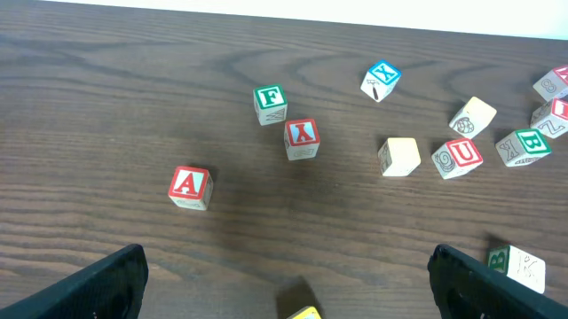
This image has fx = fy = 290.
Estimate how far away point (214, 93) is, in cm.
34.4
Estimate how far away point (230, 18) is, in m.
0.409
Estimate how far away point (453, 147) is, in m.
0.295
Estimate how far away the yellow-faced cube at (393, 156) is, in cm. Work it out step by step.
Physical size ≈ 4.1 cm
Opposite edges: (378, 156), (419, 156)
Apparent size = 419 − 378 = 41 px
Depth = focal length × physical size ÷ apparent size = 290 × 4.1 ÷ 41 = 29.0 cm
